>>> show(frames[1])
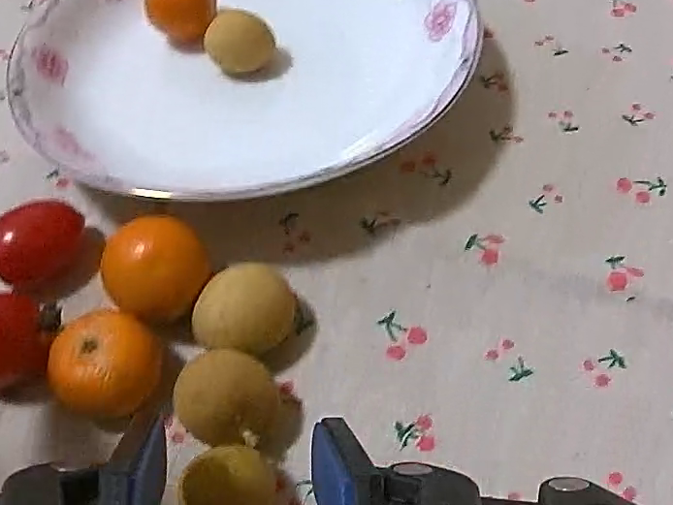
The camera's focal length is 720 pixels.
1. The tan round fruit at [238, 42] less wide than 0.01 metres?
No
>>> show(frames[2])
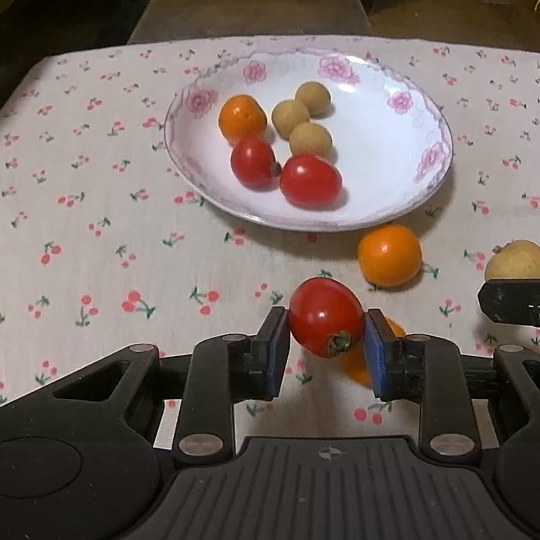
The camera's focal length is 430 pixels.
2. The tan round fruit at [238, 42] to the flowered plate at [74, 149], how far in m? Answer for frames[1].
0.078
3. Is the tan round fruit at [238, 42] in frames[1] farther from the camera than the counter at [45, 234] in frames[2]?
Yes
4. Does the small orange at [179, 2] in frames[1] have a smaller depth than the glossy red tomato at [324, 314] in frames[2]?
No
